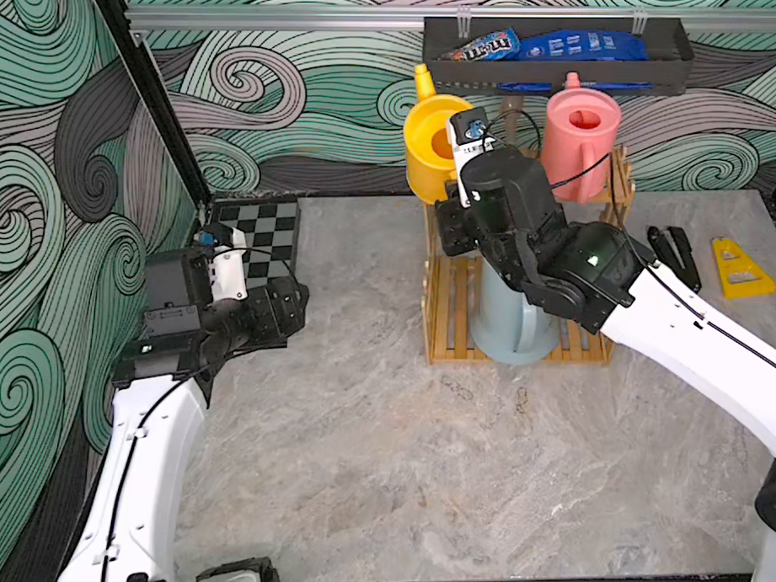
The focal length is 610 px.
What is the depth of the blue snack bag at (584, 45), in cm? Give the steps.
Opposite edges: (521, 45), (648, 45)
True size ≈ 20.1 cm
Size in the image = 648 − 521 = 127 px
Depth = focal length × true size / size in the image = 610 × 20.1 / 127 = 96.5 cm
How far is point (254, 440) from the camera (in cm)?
91.4
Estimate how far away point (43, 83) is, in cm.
81.9
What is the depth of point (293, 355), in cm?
100.2
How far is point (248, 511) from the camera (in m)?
0.846
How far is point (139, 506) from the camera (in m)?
0.439
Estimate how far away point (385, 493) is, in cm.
86.1
